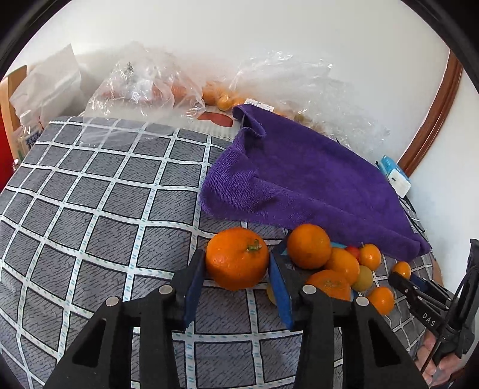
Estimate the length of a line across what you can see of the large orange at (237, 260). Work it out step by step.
True span ≈ 3.8 cm
Edge pixels: (231, 228), (243, 288)
Span in the image = √((243 − 231)² + (288 − 228)²) = 61 px
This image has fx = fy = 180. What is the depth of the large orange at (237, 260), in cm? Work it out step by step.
Depth = focal length × true span ÷ span in the image = 180 × 3.8 ÷ 61 = 11.2 cm
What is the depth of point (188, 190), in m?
0.156
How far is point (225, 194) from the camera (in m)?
0.141
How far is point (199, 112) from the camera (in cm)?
19.5
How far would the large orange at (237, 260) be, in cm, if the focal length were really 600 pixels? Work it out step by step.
Depth = focal length × true span ÷ span in the image = 600 × 3.8 ÷ 61 = 37.4 cm
